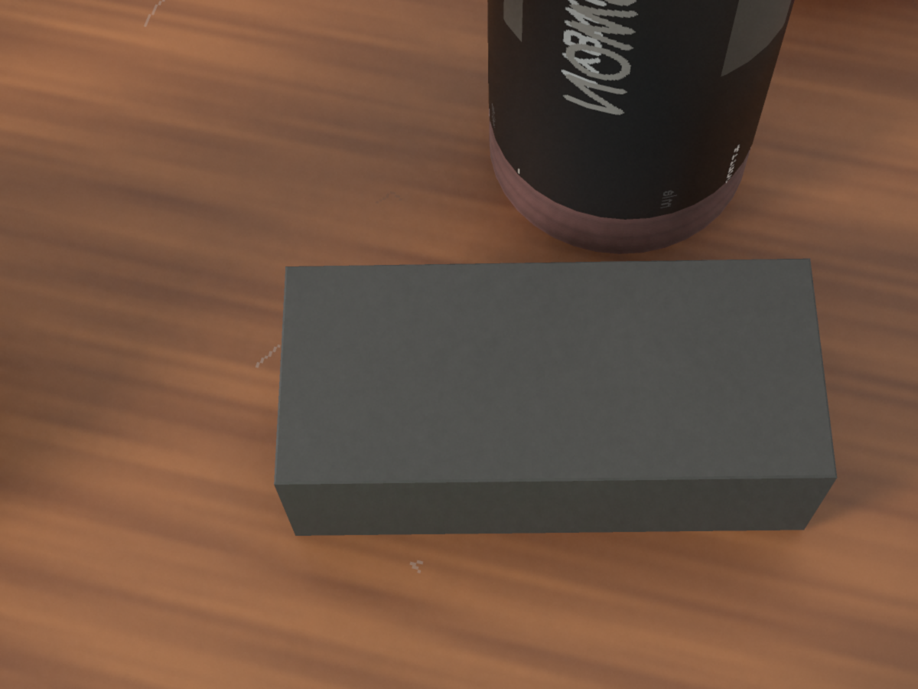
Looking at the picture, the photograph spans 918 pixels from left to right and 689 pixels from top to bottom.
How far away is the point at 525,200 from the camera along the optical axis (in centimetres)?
30.8

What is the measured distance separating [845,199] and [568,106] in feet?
0.267

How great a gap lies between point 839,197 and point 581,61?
9.0 centimetres

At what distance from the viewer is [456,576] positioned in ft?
0.920

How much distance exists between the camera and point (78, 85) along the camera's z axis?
33.2 centimetres

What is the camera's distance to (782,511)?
27.2cm

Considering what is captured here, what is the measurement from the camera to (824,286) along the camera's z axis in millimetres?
305

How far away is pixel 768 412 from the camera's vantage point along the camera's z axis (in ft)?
0.853

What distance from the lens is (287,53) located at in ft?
1.097

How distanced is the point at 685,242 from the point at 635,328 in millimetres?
50

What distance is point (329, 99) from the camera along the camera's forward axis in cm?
32.9

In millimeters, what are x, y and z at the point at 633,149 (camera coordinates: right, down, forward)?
(33, -37, 272)

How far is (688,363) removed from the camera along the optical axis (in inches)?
10.41

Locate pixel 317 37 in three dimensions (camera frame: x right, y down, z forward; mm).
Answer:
(-33, -72, 336)

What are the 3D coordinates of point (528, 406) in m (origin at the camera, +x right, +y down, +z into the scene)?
(0.013, 0.011, 0.262)

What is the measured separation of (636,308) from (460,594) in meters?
0.065

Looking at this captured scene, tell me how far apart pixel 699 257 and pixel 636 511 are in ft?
0.215
